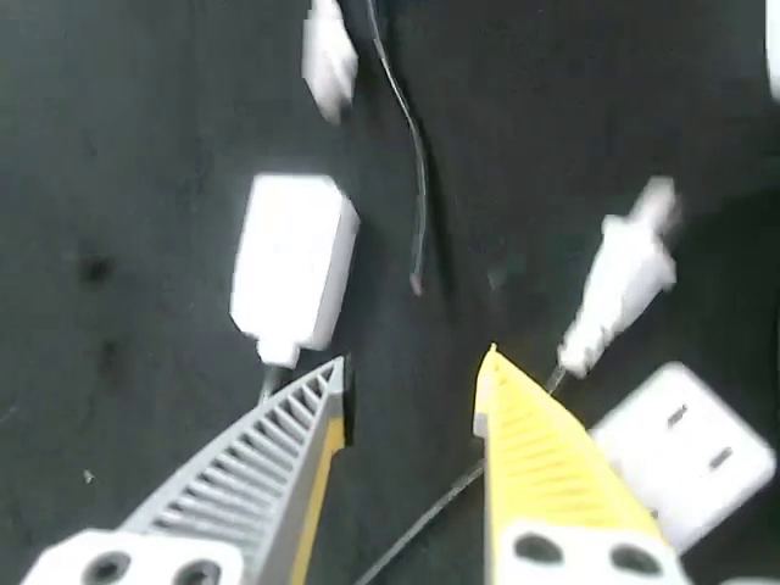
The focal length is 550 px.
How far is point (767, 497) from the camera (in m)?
0.137
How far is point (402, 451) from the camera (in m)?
0.163
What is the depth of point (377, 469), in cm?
16.4
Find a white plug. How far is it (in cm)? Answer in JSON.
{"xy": [631, 268], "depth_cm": 14.7}
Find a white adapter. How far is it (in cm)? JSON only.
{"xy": [301, 222], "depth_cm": 17.2}
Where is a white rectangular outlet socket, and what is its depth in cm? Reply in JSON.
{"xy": [689, 457], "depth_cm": 13.1}
